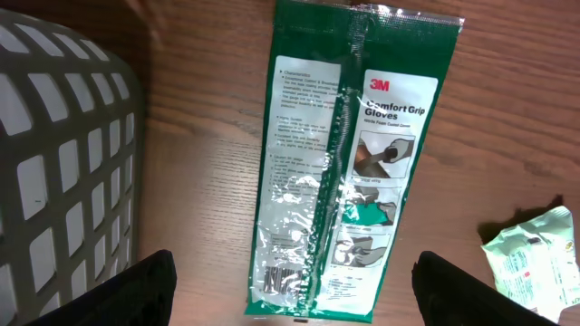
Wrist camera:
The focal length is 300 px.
The gripper's vertical error to the packet near (361, 57), expressed in its own frame, is 1.8 inches up.
Measured along the approach axis, the fingertips are short of the packet near (361, 57) by 6.6 inches.
The left-right offset of the packet near (361, 57) with respect to the end effector is 2.1 inches right.
